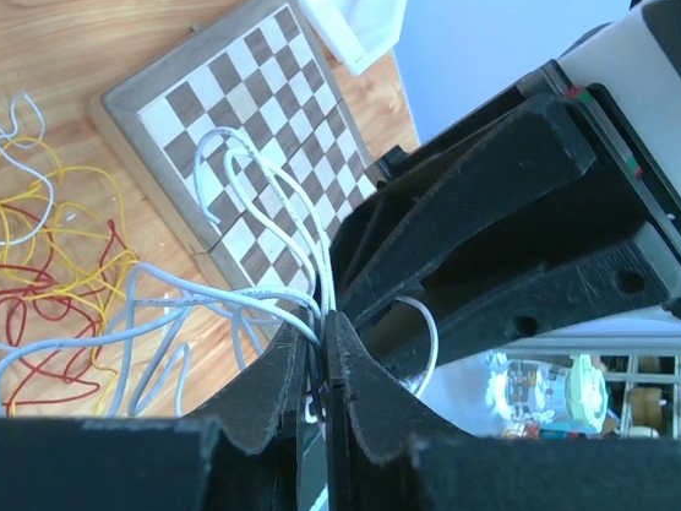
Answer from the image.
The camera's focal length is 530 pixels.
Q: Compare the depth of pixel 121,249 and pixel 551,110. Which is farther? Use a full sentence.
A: Given pixel 121,249 and pixel 551,110, the farther one from the lens is pixel 121,249.
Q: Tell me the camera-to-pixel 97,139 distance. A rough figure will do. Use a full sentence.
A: Pixel 97,139 is at a depth of 389 millimetres.
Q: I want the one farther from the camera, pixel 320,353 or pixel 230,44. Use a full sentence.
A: Ranking pixel 320,353 and pixel 230,44 by depth, the farther comes out as pixel 230,44.
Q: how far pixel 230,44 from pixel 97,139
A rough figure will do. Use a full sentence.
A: distance from pixel 230,44 to pixel 97,139 is roughly 162 millimetres
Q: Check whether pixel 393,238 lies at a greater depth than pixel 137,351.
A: no
